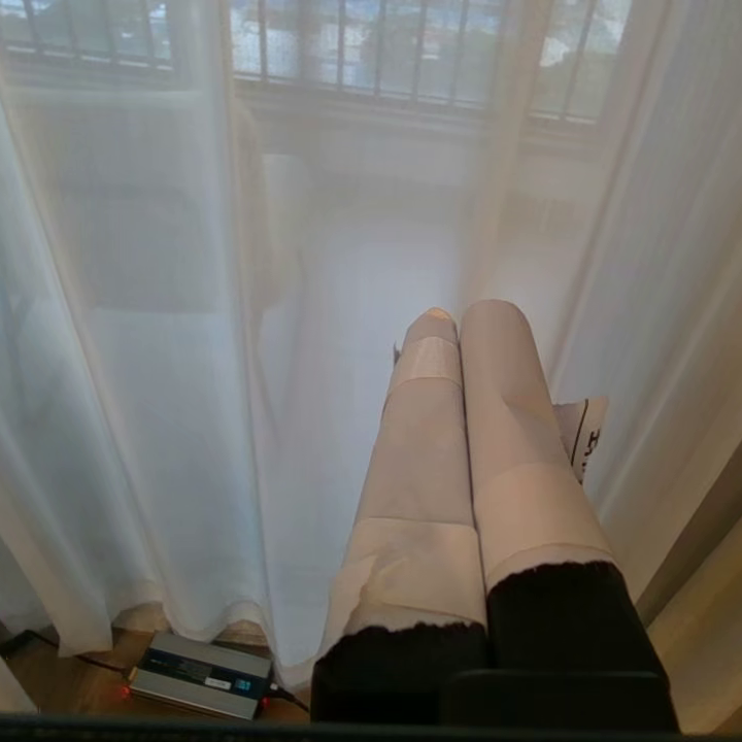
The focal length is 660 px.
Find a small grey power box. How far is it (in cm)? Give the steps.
Position in the image: (200, 674)
Edges: (139, 661), (267, 693)
Size in pixels = sqrt((267 - 139)^2 + (693 - 661)^2) = 132 px
Physical size ≈ 22.4 cm
Distance from the camera = focal length * physical size / size in pixels = 660 * 22.4 / 132 = 112.0 cm
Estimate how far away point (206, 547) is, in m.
0.986
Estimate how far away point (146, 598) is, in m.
1.144
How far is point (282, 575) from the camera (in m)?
0.957
